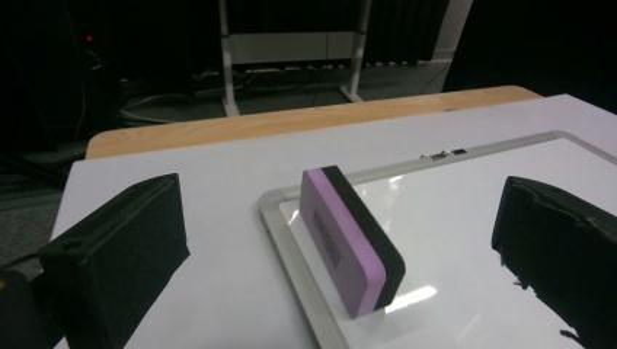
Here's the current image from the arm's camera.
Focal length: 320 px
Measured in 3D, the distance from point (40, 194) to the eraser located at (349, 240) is 53.8 inches.
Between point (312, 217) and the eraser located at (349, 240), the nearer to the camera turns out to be the eraser located at (349, 240).
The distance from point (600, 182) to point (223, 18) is 59.6 inches.
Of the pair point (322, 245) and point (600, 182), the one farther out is point (600, 182).
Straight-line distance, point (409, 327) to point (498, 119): 15.8 inches.
